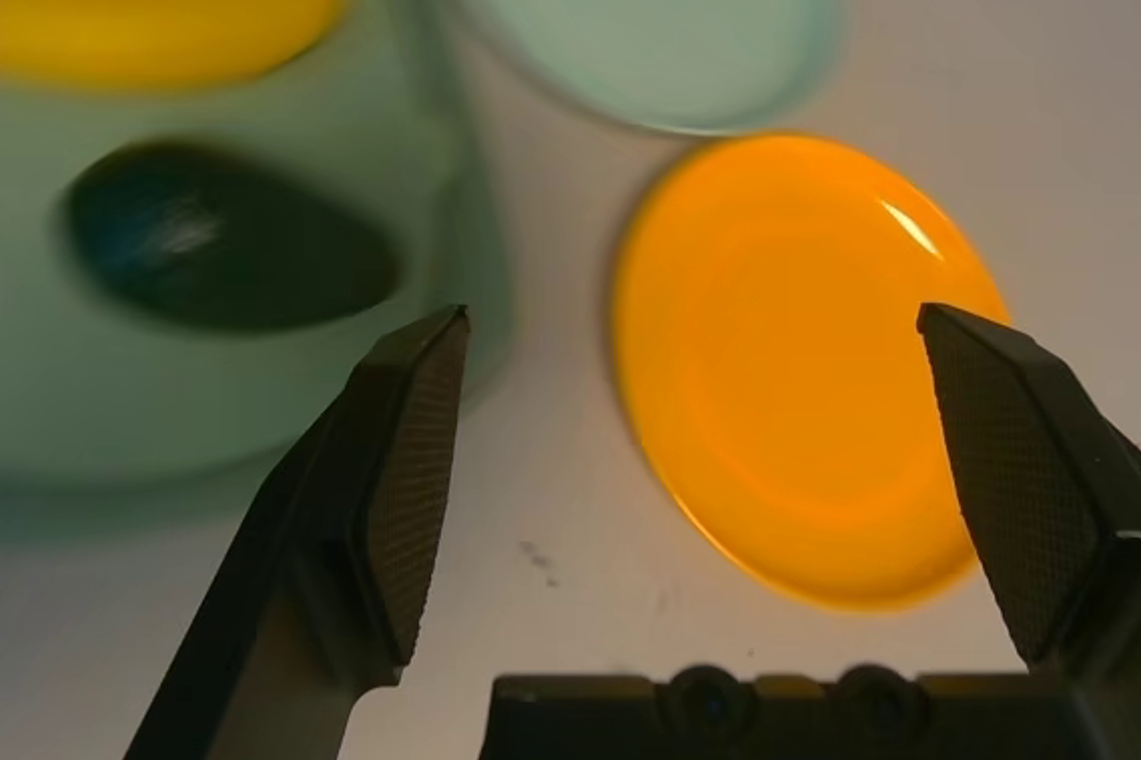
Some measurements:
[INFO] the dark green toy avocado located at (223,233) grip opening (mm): 58
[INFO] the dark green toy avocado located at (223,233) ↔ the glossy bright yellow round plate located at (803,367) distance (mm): 217
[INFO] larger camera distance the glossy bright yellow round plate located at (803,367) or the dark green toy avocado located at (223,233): glossy bright yellow round plate
